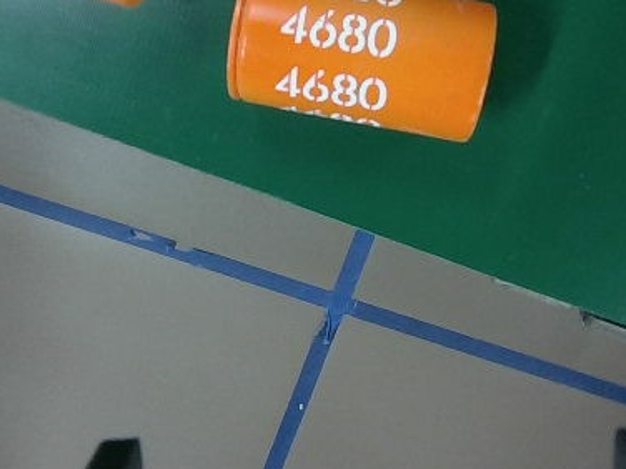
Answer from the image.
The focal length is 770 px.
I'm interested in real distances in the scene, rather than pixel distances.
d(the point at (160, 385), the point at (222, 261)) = 3 inches
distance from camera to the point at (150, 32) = 11 inches
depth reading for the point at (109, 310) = 16 inches
